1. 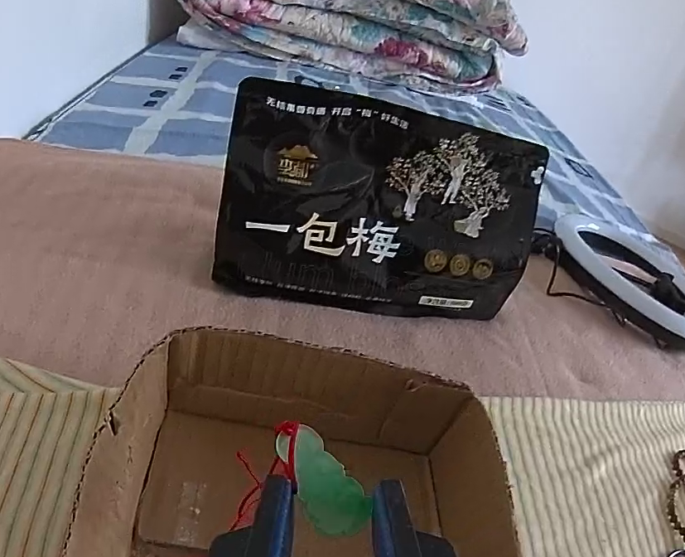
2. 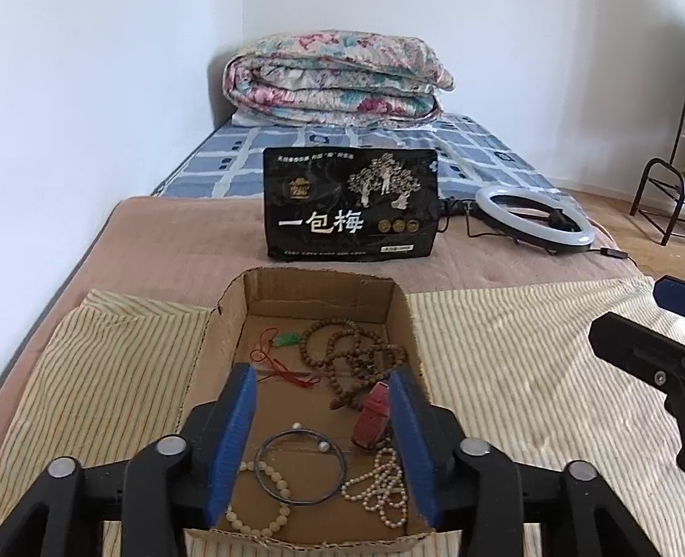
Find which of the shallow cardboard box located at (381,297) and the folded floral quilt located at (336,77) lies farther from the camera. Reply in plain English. The folded floral quilt is more distant.
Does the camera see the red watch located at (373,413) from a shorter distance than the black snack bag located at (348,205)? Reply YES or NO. YES
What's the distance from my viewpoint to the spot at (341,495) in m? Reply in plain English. It's 0.251 m away.
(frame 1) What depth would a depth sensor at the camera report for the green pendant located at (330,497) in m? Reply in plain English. 0.118 m or so.
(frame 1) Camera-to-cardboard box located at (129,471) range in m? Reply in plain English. Roughly 0.201 m from the viewpoint.
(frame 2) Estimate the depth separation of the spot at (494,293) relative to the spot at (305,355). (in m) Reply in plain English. The spot at (494,293) is farther by 0.113 m.
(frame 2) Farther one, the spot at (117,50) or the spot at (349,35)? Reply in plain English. I'd go with the spot at (349,35).
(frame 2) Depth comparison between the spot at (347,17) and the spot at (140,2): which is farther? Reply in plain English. The spot at (347,17), I'd say.
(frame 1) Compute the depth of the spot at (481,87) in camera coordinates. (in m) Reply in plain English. About 1.088 m.
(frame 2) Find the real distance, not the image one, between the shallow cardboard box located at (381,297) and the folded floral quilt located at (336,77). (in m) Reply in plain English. About 0.952 m, straight-line.
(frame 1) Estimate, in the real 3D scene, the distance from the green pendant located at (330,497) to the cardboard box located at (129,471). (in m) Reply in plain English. I get 0.128 m.
